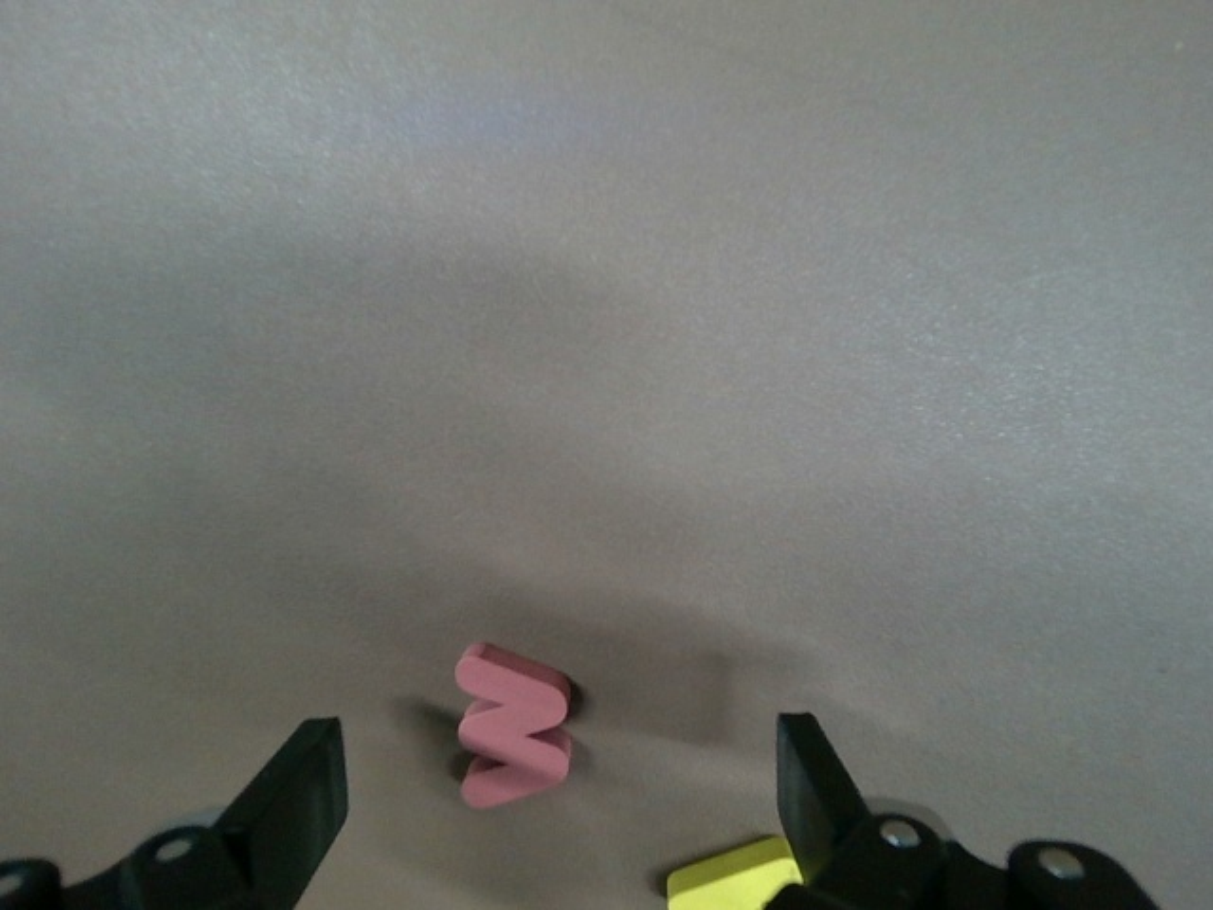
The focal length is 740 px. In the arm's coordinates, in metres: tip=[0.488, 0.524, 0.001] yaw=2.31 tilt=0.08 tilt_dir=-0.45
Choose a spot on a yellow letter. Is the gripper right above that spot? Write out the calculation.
Yellow letter: pixel (728, 873)
Spot straight below the gripper: (562, 725)
Offset right in the picture ≈ 0.037 m
Offset up in the picture ≈ -0.035 m
Picture right, in the arm's axes = (cos(yaw), sin(yaw)) = (cos(2.31), sin(2.31)) = (-0.674, 0.739)
Picture up, in the arm's axes = (-sin(yaw), cos(yaw)) = (-0.739, -0.674)
Move = offset right × picture right + offset up × picture up = 0.037 × (-0.674, 0.739) + (-0.035) × (-0.739, -0.674) = (0.001, 0.051) m
Goal = tip + move = (0.488, 0.524) + (0.001, 0.051) = (0.489, 0.575) m
Length of the move = √(0.001² + 0.051²) = 0.051 m
Lined up (within 0.02 m)? 0.051 ≥ 0.02, so no
